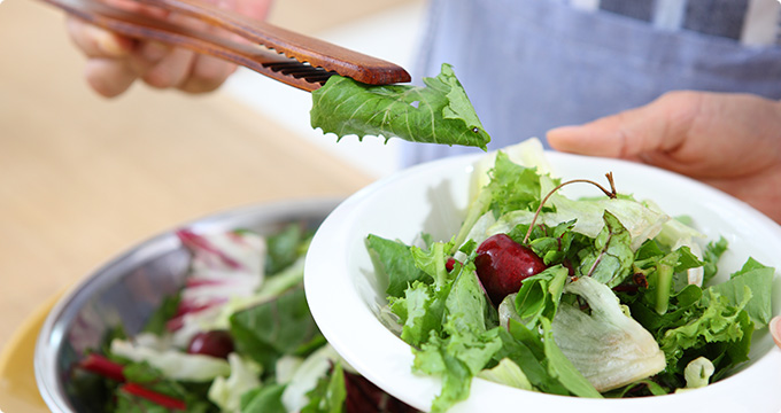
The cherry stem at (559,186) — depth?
roughly 40.1 centimeters

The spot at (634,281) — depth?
roughly 39.5 centimeters

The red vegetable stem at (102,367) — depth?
roughly 53.0 centimeters

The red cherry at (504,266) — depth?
roughly 38.7 centimeters

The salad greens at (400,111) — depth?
roughly 39.1 centimeters

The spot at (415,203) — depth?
roughly 44.5 centimeters

